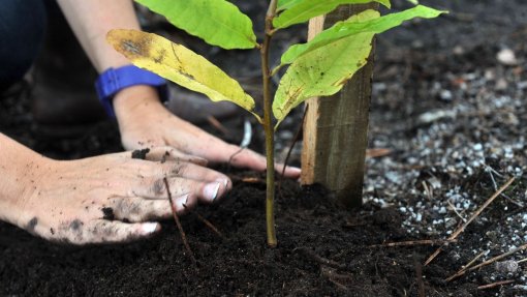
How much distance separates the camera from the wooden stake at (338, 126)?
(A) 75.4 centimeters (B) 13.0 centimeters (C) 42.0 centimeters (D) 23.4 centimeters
(A) 75.4 centimeters
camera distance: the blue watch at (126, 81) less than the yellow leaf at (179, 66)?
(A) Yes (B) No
(B) No
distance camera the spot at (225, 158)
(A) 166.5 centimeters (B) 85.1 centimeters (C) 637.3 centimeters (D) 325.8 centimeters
(B) 85.1 centimeters
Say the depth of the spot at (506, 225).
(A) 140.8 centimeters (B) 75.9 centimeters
(B) 75.9 centimeters
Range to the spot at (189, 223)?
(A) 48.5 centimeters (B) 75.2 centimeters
(B) 75.2 centimeters
